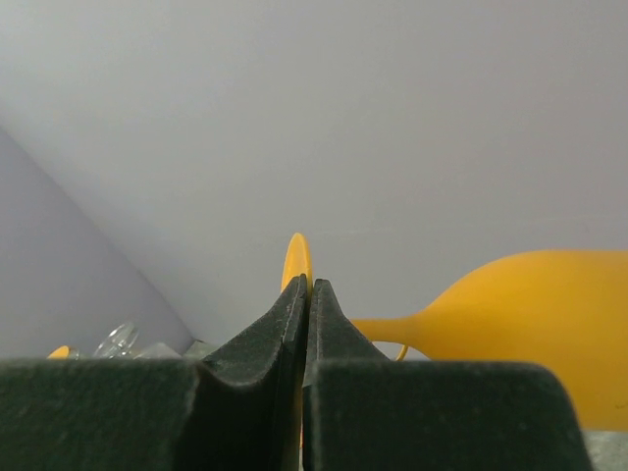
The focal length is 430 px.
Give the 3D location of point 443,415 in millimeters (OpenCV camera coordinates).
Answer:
(9, 13, 31)

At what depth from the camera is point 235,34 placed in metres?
0.41

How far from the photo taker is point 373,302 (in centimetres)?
57.6

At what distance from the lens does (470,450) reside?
2.9 centimetres

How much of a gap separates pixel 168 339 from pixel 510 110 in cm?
96.4

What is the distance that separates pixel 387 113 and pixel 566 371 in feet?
0.90

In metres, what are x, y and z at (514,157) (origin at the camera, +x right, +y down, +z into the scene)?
(0.161, -0.062, 0.334)

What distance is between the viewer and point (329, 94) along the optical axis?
39.3 centimetres

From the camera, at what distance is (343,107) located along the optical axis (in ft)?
1.29

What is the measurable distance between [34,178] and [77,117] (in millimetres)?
278

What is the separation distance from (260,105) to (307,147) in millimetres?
66

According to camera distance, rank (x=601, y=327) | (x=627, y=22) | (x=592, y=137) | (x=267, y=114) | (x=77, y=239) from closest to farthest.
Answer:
(x=601, y=327) → (x=627, y=22) → (x=592, y=137) → (x=267, y=114) → (x=77, y=239)

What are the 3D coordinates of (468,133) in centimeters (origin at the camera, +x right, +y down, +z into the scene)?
(12.6, -8.3, 34.3)

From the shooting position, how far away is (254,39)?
0.40 m

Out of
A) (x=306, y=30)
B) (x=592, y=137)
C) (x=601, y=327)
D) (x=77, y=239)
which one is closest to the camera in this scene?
(x=601, y=327)

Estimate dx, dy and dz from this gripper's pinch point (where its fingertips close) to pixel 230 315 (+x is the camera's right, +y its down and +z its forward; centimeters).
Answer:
(-17.0, 14.5, 72.6)

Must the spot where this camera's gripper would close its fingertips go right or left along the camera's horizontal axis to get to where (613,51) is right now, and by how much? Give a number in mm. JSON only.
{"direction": "right", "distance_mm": 186}

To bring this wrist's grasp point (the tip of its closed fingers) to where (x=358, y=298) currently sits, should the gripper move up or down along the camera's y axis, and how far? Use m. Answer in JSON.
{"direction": "down", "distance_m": 0.069}

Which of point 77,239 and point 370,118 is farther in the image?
point 77,239

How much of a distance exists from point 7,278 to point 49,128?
31.1 cm

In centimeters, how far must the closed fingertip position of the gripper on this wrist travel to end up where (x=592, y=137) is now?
26.0

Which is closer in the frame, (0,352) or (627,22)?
(627,22)

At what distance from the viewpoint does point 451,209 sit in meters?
0.40

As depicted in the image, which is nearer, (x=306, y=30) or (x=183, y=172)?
(x=306, y=30)

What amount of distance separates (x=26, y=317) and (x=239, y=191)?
0.58 metres

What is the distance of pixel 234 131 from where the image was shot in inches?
19.73

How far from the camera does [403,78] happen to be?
0.34m
